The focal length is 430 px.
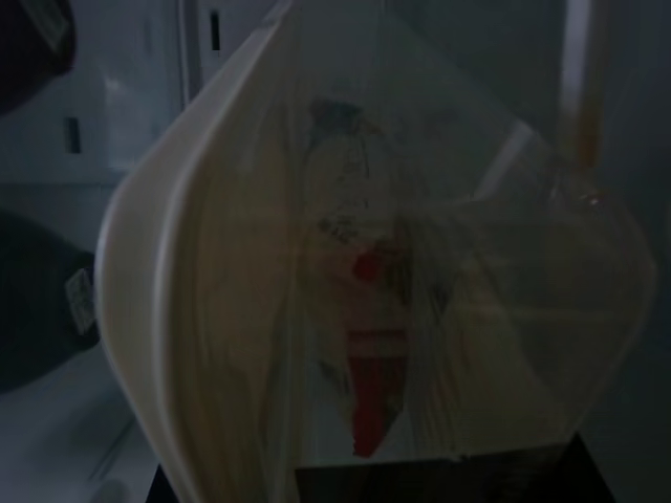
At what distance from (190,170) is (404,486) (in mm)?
101

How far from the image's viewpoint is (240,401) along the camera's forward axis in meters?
0.075

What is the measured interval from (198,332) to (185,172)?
53mm

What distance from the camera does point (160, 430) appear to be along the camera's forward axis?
0.224 feet

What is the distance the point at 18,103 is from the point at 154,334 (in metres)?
0.157

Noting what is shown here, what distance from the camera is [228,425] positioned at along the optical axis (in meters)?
0.069

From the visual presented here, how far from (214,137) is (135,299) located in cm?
5.7

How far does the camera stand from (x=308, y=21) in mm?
181

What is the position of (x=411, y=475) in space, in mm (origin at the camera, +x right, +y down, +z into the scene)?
(10, 32, 61)

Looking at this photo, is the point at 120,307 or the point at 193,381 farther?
the point at 120,307

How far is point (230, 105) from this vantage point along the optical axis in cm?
14.9

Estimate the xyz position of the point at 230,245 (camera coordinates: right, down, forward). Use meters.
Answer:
(-0.033, -0.001, 0.130)

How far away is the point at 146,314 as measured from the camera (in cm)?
10.4

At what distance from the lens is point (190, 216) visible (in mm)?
116

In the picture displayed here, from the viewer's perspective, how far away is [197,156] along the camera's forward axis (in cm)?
12.8

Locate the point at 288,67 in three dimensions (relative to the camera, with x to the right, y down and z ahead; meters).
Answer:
(-0.022, -0.077, 0.180)

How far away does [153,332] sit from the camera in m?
0.095

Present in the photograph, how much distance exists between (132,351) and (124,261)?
26mm

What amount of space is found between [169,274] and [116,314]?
0.025 metres
